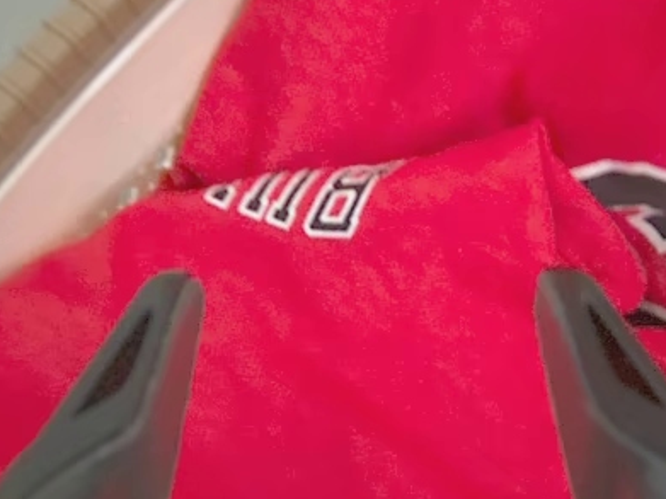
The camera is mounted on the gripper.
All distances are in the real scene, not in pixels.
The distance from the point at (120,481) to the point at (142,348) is 16 millimeters.
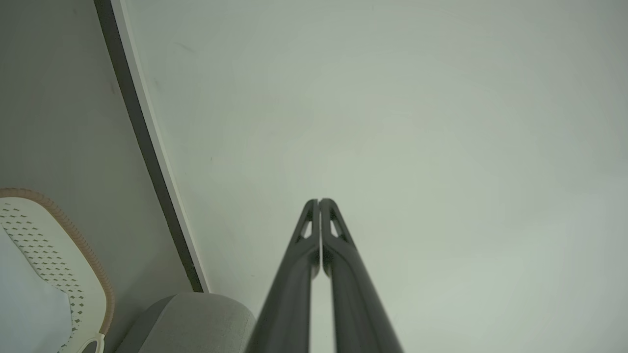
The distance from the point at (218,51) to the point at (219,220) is 495 millimeters.
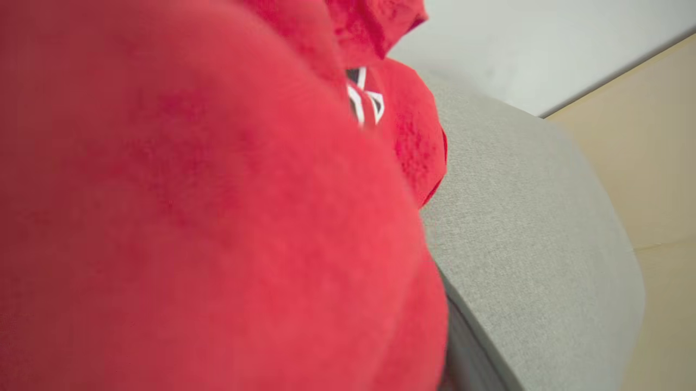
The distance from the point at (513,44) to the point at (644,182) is 415 millimeters.
